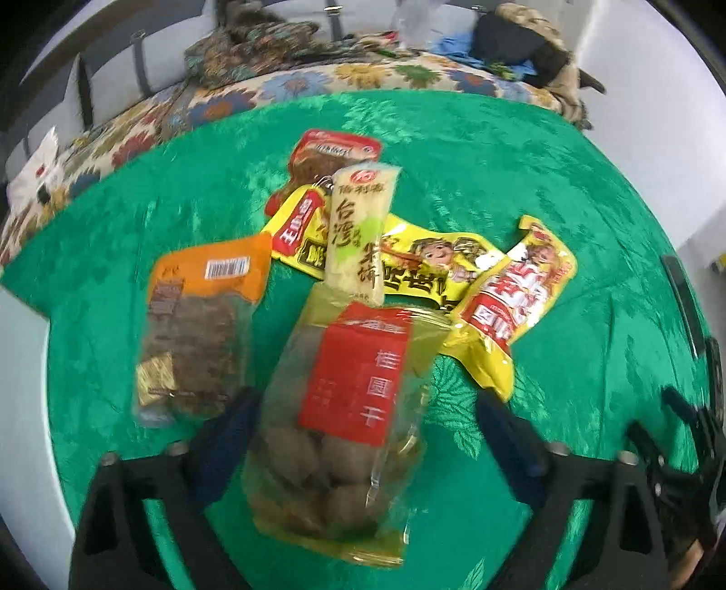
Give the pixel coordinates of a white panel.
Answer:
(23, 409)

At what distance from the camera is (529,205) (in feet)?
0.735

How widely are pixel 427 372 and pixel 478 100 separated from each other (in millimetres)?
447

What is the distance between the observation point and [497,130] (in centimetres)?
28.4

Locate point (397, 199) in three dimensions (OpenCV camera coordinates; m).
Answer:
(0.025, -0.091, 0.211)

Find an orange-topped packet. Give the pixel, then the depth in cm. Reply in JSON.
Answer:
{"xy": [200, 327], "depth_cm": 14.7}

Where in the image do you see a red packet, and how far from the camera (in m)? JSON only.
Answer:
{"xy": [331, 154], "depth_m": 0.219}

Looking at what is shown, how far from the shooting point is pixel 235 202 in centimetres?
20.4

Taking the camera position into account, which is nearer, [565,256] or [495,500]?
[495,500]

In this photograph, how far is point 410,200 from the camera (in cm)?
21.1

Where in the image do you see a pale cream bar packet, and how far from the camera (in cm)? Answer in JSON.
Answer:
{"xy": [359, 236], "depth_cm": 15.4}

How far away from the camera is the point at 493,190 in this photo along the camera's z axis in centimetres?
22.6

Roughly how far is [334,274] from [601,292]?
0.780 ft

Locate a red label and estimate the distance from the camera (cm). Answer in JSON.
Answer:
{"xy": [354, 409], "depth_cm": 9.9}

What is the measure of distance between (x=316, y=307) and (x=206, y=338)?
73 mm

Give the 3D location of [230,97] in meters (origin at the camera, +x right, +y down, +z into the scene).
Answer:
(-0.303, -0.484, 0.436)

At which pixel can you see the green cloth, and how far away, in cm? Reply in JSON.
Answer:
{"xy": [522, 182], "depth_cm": 23.9}

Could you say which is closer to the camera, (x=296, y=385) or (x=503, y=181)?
(x=296, y=385)

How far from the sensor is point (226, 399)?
0.433 feet

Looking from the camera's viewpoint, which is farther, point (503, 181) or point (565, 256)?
point (503, 181)

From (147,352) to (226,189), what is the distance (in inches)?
6.09

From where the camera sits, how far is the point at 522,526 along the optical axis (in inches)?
4.64

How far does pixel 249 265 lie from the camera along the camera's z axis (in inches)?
6.65
